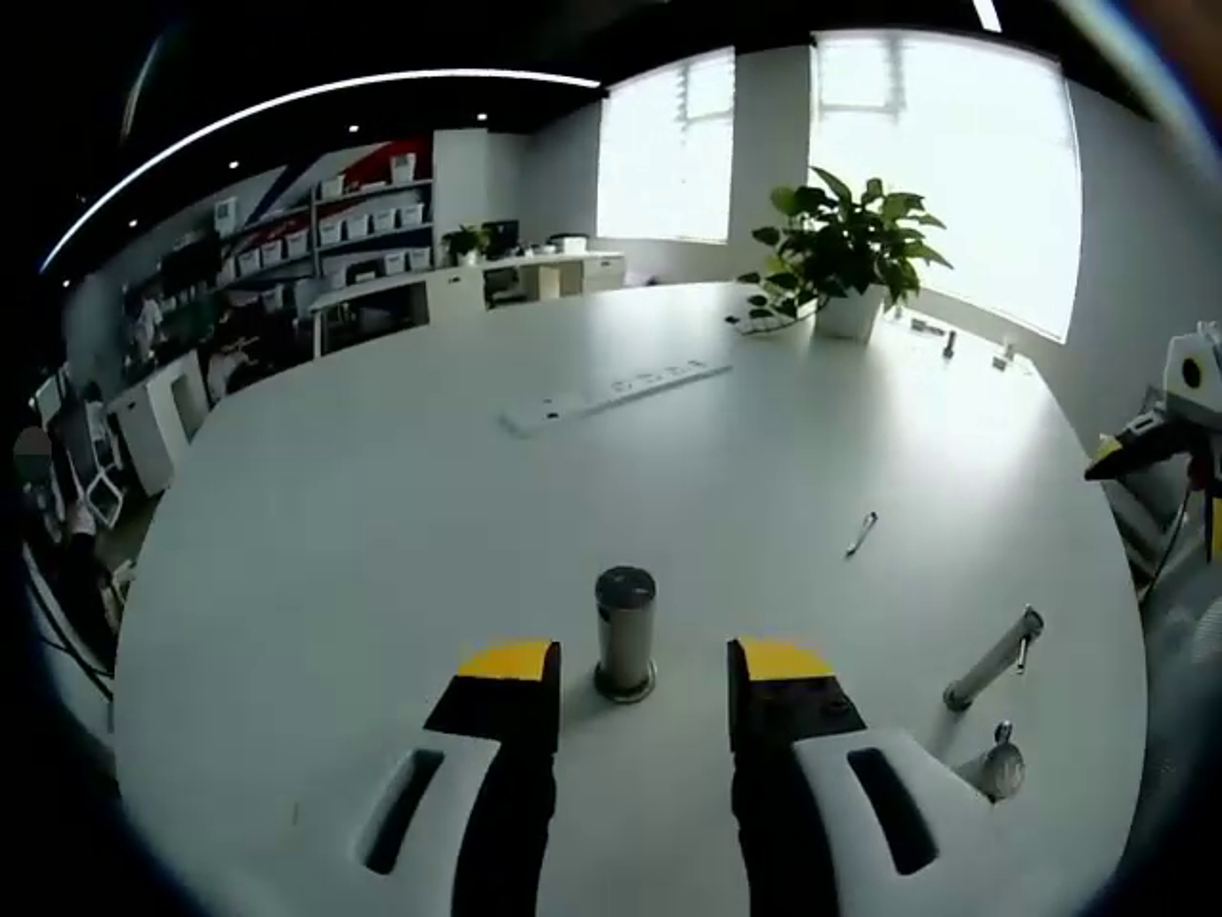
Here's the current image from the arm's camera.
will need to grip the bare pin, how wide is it 0.7 in
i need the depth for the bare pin 4.7 in
